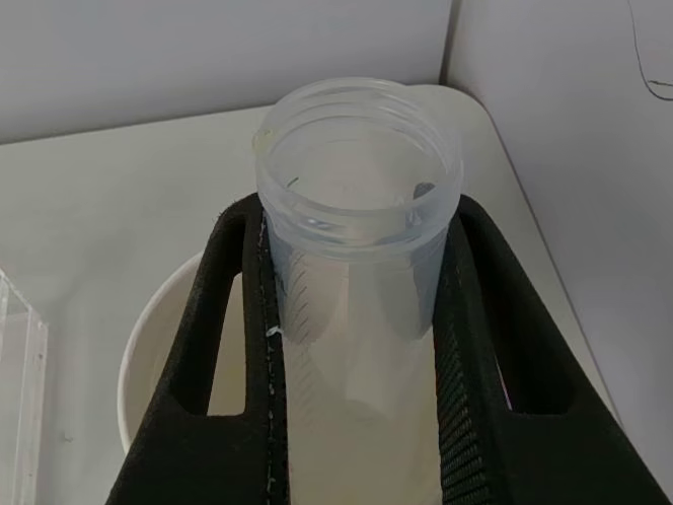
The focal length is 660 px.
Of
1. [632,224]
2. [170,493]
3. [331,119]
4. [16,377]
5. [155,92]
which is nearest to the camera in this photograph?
[170,493]

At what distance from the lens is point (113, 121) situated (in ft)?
1.031

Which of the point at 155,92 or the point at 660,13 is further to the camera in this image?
the point at 155,92

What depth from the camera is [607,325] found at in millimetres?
224

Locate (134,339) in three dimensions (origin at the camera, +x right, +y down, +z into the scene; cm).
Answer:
(-4.5, 1.9, 14.5)

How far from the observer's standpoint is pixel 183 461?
0.076 m

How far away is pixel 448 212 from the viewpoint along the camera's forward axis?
108mm

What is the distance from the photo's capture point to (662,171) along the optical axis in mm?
178

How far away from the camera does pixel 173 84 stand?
0.999 ft

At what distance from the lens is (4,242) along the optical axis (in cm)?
26.6

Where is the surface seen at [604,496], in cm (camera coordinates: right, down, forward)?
(2.9, 2.6, 7.3)

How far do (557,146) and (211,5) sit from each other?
151 millimetres

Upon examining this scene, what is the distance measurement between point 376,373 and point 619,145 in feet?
0.384

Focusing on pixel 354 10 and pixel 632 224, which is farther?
pixel 354 10

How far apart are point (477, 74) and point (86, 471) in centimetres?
22.8

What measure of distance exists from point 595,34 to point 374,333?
0.436ft

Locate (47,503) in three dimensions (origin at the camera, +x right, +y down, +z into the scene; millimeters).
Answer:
(-96, 83, 213)

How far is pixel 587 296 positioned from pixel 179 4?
19.6cm

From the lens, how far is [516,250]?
265mm

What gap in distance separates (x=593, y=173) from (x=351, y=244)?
138mm

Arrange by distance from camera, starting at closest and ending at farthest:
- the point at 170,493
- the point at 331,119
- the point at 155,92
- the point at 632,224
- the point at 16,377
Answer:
the point at 170,493 → the point at 331,119 → the point at 632,224 → the point at 16,377 → the point at 155,92

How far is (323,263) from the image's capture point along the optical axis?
0.107m

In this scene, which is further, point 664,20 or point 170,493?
point 664,20
